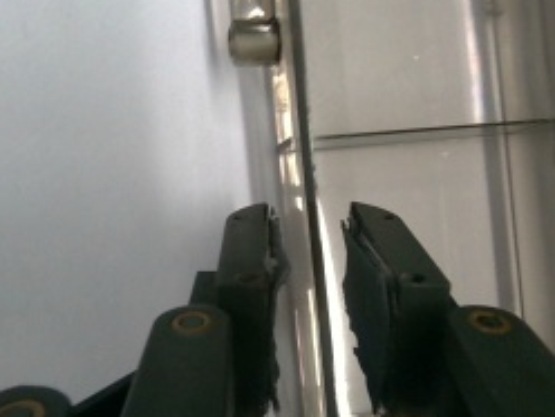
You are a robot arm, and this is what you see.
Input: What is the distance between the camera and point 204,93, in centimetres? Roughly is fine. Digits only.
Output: 12
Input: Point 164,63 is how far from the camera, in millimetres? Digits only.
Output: 121
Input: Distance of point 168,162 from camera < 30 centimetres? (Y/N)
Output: Y
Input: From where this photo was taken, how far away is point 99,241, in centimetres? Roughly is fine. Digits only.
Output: 12
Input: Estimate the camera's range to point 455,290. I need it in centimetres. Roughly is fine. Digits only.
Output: 13
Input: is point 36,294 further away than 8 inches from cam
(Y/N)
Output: N
